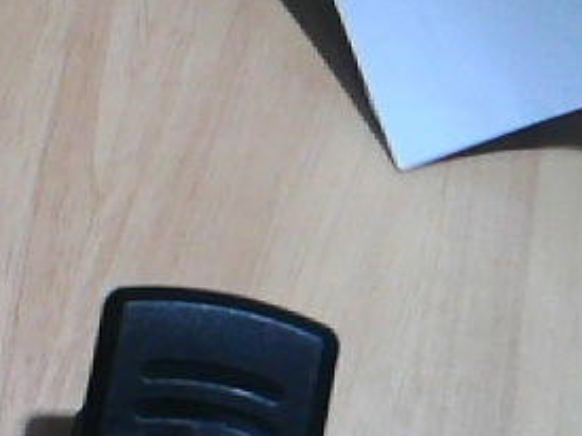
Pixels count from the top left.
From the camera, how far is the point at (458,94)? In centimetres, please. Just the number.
25.2
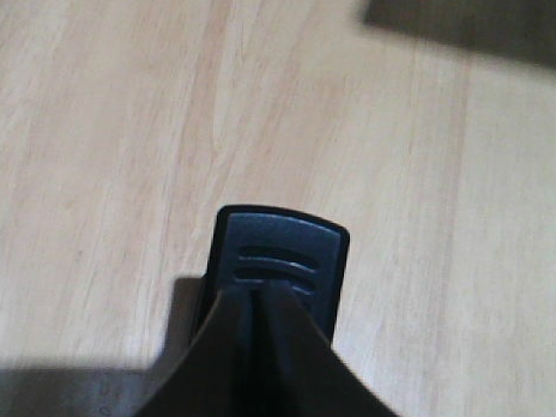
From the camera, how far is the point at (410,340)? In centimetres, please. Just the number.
21.7
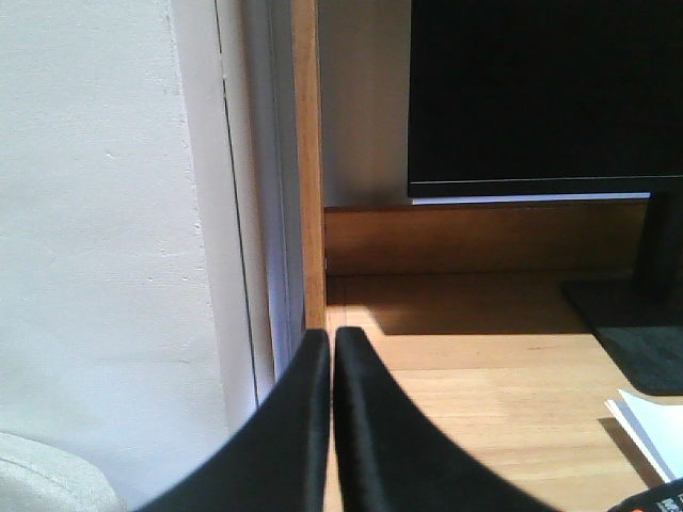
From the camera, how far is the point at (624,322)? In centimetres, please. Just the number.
50.0
